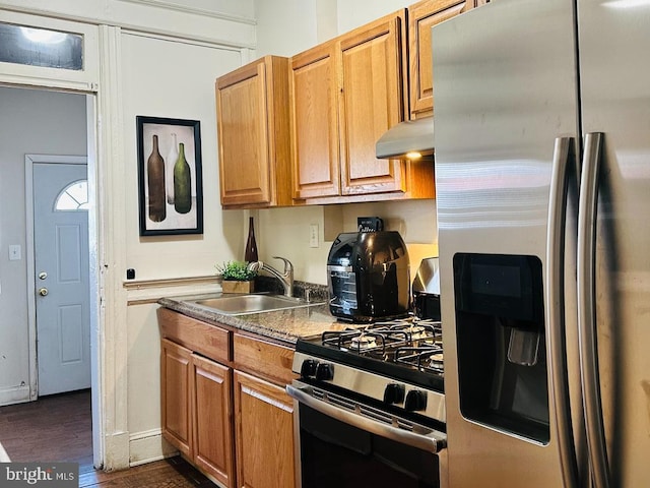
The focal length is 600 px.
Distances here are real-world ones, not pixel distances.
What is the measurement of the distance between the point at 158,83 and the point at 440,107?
2.40m

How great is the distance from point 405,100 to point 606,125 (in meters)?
1.16

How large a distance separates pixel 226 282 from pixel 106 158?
3.13 ft

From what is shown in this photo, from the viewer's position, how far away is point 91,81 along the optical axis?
127 inches

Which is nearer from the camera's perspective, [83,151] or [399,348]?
[399,348]

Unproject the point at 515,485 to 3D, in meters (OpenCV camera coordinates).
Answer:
(0.40, 0.51, 1.28)

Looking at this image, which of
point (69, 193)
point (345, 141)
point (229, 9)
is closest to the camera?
point (345, 141)

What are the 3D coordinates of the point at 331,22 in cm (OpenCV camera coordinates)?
(3, -113, 309)

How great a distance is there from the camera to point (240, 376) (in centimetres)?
253

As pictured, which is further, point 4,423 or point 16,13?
point 4,423

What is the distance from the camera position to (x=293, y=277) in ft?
11.0

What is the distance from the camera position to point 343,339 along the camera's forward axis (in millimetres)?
2035

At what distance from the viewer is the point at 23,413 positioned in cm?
432

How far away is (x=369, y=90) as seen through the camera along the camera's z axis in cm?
233

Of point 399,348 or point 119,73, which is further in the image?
point 119,73

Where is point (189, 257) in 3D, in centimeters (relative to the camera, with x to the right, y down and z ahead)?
(-80, 8, 353)

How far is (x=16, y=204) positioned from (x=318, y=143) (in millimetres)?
3020

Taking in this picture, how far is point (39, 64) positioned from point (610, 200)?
9.70ft

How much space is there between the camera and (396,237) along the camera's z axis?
7.89 feet

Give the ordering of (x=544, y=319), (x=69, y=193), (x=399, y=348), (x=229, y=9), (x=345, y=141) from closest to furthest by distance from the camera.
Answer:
(x=544, y=319), (x=399, y=348), (x=345, y=141), (x=229, y=9), (x=69, y=193)

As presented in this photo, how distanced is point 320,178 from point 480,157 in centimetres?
138

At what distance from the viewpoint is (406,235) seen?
263 cm

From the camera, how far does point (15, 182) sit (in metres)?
4.57
